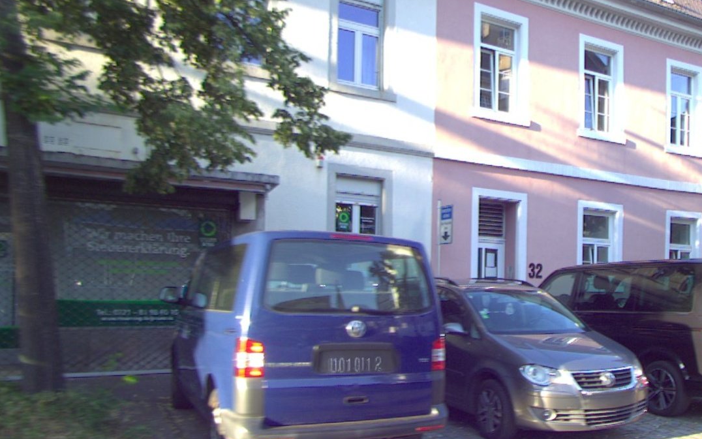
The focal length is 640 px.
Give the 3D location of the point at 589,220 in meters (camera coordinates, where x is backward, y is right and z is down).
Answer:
(-15.99, 6.17, -0.02)

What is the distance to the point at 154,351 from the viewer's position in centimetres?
1121

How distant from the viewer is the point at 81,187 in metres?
10.9

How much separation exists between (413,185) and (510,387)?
7.57 meters

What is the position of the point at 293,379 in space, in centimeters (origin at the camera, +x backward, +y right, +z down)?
(-489, -43, 117)

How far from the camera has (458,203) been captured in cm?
1362

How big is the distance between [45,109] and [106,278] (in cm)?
596

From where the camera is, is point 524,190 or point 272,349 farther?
point 524,190

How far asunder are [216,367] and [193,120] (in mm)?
2890

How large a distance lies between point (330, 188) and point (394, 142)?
162 centimetres

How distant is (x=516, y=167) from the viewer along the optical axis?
1423cm

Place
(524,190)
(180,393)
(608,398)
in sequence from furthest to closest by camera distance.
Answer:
(524,190) → (180,393) → (608,398)

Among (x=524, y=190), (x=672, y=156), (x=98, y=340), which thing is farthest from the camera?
(x=672, y=156)

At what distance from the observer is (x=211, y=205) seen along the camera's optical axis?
38.7 feet

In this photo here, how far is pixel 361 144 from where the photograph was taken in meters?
12.9

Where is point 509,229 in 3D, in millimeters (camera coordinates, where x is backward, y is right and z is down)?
(-14352, 3634, 199)

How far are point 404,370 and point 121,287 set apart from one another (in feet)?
26.2

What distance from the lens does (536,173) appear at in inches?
569

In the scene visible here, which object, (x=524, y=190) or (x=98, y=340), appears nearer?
(x=98, y=340)

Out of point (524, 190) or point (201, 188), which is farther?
point (524, 190)

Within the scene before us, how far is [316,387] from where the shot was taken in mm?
4932

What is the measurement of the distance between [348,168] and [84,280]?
4983 millimetres

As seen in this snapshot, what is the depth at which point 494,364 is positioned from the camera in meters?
6.26
